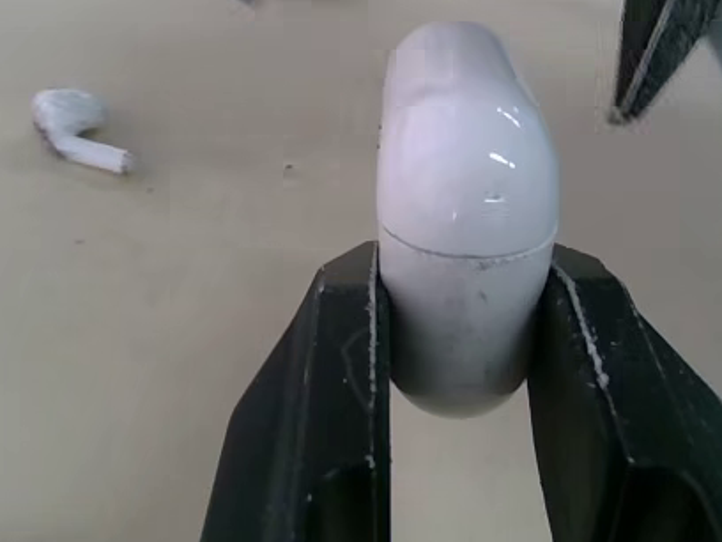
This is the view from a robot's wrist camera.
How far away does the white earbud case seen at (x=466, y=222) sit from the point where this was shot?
Maybe 70 millimetres.
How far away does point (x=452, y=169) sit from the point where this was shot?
I'd say 70 millimetres.
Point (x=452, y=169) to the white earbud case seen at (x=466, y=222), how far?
That's roughly 6 millimetres.
